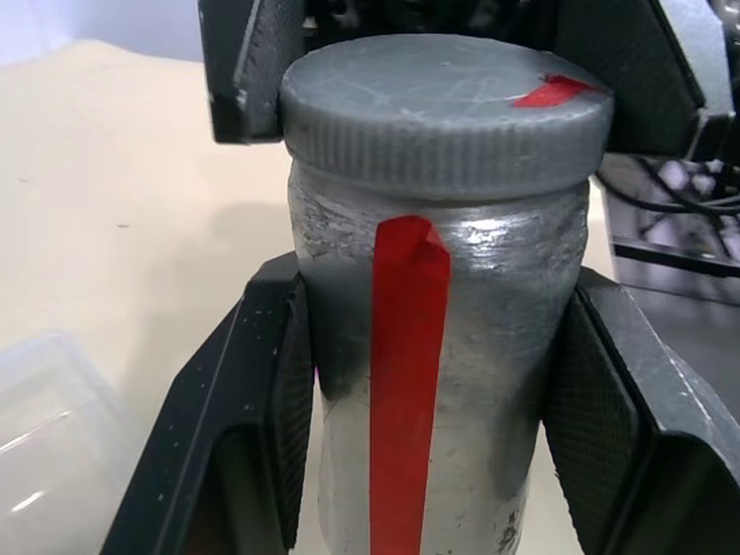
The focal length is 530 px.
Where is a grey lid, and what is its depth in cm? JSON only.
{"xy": [407, 115], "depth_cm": 6.0}
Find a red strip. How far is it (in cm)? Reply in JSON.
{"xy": [409, 257], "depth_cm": 6.3}
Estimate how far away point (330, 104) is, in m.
0.06
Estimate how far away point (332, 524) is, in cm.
9.3
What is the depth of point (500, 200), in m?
0.06
